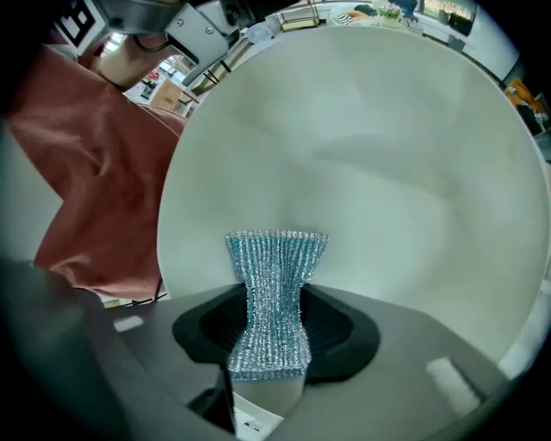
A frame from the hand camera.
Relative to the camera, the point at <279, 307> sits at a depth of 8.9 centimeters.
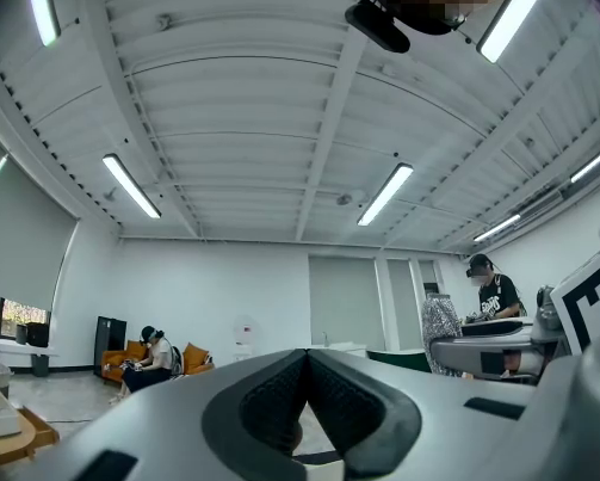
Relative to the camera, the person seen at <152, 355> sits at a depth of 167.4 centimeters.
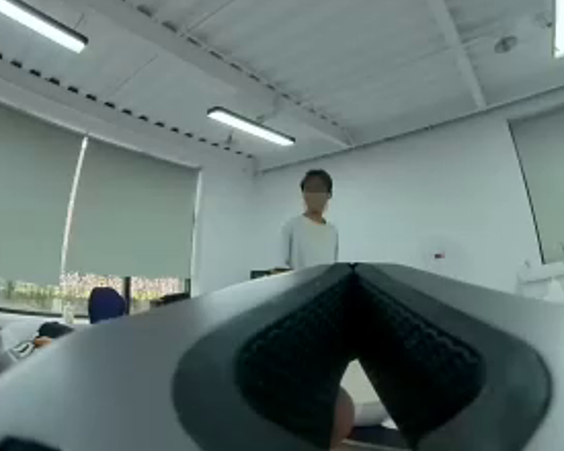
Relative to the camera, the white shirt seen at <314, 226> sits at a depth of 196.6 centimeters.
